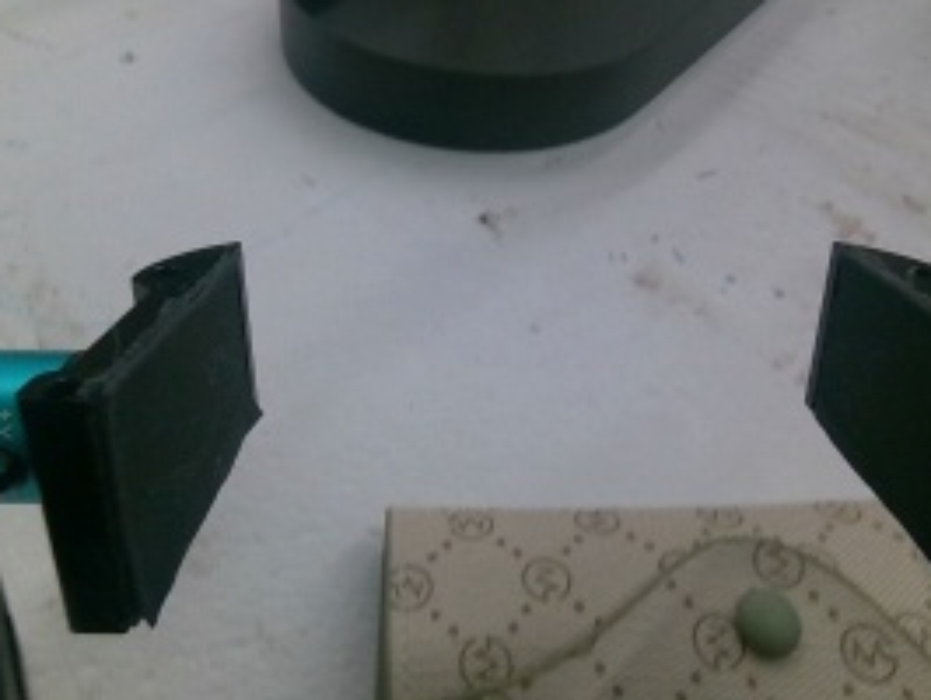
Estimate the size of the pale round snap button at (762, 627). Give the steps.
Actual size ≈ 1.0 cm
Opposite edges: (744, 646), (789, 602)
Size in pixels = √((789 - 744)² + (646 - 602)²) = 63 px
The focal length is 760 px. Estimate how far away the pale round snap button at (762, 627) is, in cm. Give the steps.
Depth = focal length · actual size / size in pixels = 760 · 1.0 / 63 = 12.1 cm
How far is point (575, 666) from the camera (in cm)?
11.9
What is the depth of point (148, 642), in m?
0.147
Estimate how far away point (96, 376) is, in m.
0.069
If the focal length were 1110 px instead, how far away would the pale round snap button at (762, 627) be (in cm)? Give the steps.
Depth = focal length · actual size / size in pixels = 1110 · 1.0 / 63 = 17.6 cm
